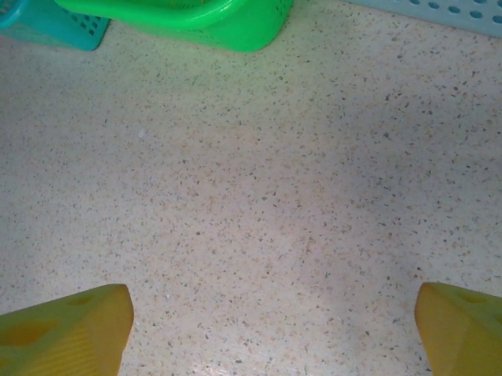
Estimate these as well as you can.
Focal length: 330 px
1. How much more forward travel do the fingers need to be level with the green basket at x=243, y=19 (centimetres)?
21.8
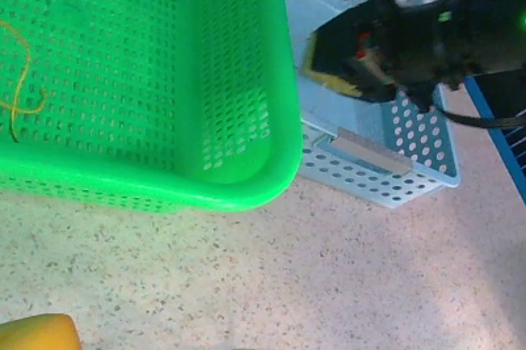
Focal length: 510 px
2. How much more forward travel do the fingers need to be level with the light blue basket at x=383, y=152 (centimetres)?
29.9
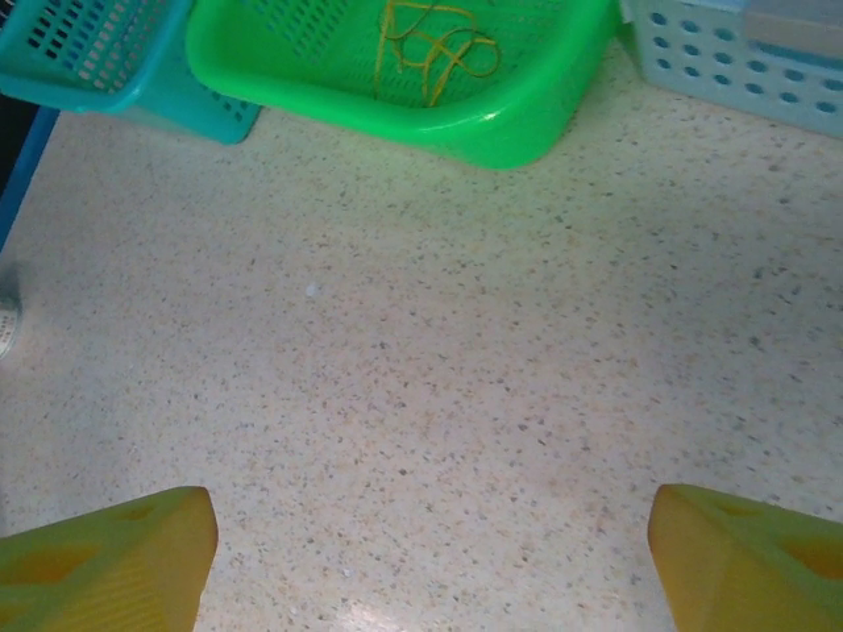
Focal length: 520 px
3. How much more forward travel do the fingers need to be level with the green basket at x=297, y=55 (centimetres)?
34.5
